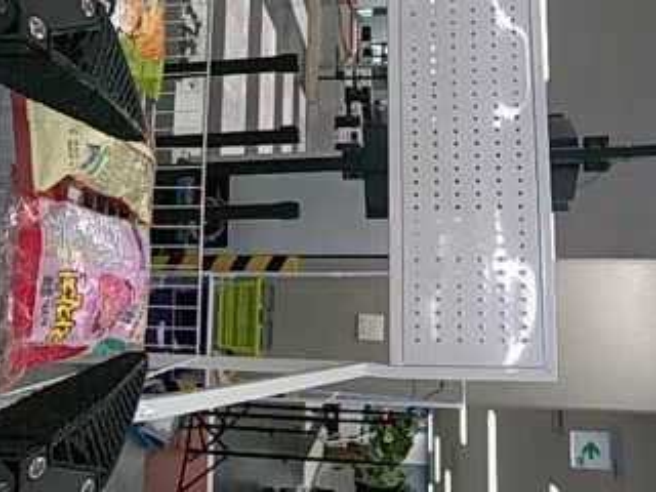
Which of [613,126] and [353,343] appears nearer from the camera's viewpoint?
[353,343]

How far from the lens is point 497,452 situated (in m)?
2.95

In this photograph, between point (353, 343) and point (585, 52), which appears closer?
point (353, 343)

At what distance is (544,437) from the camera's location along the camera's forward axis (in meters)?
2.88

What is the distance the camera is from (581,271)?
205.7 cm

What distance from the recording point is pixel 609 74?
2932 mm

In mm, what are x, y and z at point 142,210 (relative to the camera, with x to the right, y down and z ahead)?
(-227, -44, 539)

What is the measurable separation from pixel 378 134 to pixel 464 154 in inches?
42.61

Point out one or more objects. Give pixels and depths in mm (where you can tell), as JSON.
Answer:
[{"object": "cream bag", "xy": [78, 154]}, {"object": "pink bag", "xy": [89, 281], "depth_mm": 417}]

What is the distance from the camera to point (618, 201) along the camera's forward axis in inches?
110.42

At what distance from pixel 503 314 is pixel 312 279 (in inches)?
68.56

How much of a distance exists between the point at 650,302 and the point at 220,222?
2.09 meters

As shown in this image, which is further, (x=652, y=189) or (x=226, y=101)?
(x=226, y=101)

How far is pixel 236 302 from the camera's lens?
6.548 ft

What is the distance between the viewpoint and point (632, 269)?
6.649ft

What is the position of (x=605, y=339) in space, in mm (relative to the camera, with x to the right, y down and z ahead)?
(1251, 421, 2014)

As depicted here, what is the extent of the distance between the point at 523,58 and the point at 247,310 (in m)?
1.64

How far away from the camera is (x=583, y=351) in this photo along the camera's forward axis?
6.634 ft
